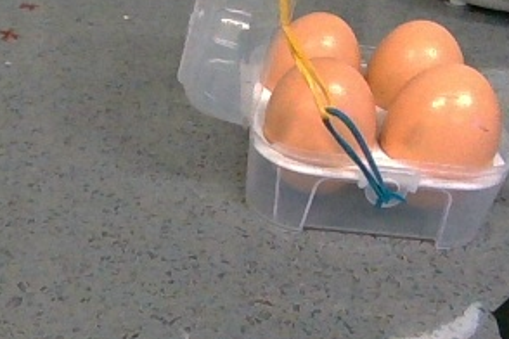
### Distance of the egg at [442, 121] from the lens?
About 24.6 cm

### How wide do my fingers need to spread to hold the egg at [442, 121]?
About 4.1 cm

